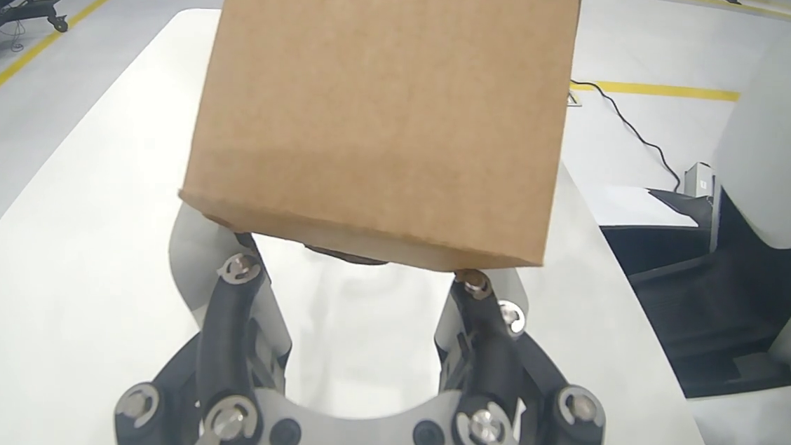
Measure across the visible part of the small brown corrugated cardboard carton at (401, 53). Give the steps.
Real size ≈ 8.3 cm
Opposite edges: (222, 15), (567, 89)
Size in the image = √((567 − 222)² + (89 − 15)²) = 353 px
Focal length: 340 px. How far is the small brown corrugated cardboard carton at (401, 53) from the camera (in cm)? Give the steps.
Depth = focal length × real size / size in the image = 340 × 8.3 / 353 = 8.0 cm
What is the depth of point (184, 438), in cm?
7.1
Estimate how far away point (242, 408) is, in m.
0.060
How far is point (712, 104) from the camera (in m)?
1.585
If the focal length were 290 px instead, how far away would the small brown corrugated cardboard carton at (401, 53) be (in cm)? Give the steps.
Depth = focal length × real size / size in the image = 290 × 8.3 / 353 = 6.8 cm
